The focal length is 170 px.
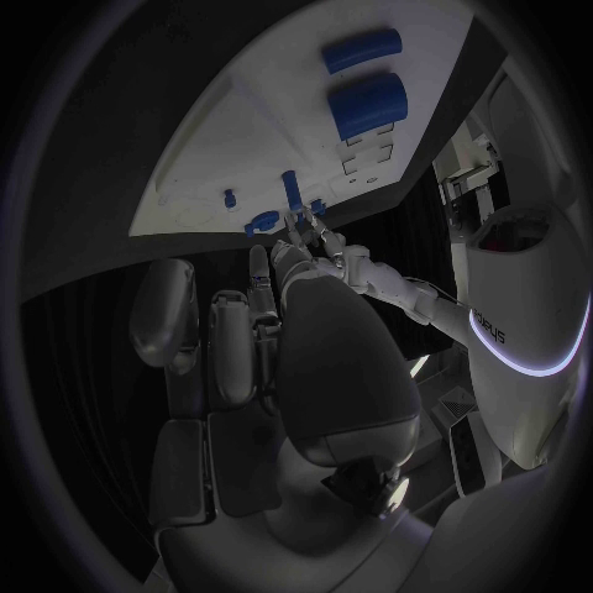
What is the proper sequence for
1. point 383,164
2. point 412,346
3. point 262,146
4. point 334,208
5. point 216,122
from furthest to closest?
point 412,346, point 334,208, point 383,164, point 262,146, point 216,122

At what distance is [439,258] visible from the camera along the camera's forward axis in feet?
3.77

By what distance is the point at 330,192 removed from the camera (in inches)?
11.83

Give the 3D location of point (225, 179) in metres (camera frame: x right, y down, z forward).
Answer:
(-0.067, -0.094, 0.146)

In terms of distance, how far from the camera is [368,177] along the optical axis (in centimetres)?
26.0

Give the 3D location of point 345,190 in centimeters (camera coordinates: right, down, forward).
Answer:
(11.1, -17.5, 31.2)

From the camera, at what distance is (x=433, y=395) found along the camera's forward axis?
1.61 metres

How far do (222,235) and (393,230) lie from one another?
1.44 m

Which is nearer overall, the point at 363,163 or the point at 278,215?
the point at 363,163

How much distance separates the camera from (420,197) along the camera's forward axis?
111.0 centimetres

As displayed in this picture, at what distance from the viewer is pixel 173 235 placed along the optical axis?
237 mm

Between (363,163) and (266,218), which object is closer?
(363,163)

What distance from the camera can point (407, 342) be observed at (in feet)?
4.41

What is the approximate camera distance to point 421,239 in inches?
46.94

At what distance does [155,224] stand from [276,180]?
17.3cm

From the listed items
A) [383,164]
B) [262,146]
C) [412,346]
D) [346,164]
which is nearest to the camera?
[262,146]

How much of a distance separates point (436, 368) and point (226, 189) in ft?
8.84

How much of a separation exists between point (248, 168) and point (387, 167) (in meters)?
0.25

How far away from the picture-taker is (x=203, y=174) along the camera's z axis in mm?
124

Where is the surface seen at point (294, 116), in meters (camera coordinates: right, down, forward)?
(0.002, -0.123, 0.111)

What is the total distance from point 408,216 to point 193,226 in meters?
1.60

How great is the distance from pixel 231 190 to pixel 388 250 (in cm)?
146.4
